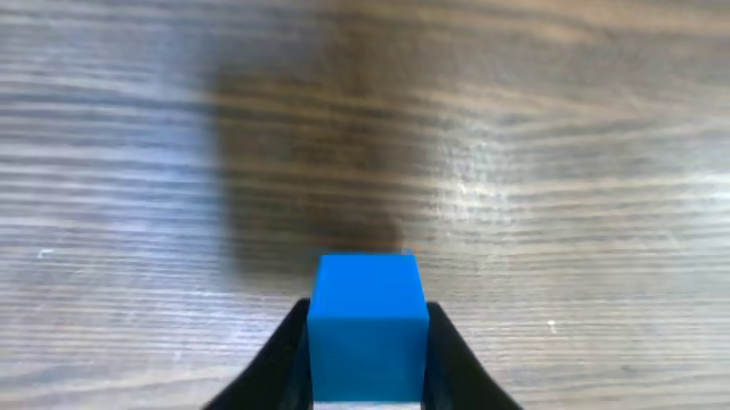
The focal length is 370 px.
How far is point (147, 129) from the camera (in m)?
0.094
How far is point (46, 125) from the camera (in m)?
0.092
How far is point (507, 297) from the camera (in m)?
0.121
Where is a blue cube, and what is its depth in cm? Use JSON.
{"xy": [368, 313], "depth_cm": 7.8}
